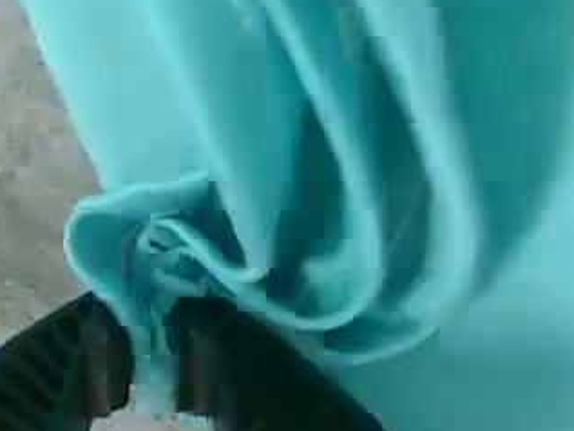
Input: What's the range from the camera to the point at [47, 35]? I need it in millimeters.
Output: Approximately 135 millimeters.
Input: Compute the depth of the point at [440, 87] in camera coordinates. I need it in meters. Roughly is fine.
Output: Approximately 0.11 meters.
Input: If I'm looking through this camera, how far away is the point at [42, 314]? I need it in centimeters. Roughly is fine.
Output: Approximately 20 centimeters.
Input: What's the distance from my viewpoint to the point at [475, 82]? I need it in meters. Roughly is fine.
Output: Approximately 0.12 meters.
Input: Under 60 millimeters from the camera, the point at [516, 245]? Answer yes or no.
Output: No.
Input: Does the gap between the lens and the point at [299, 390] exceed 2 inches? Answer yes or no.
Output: Yes.
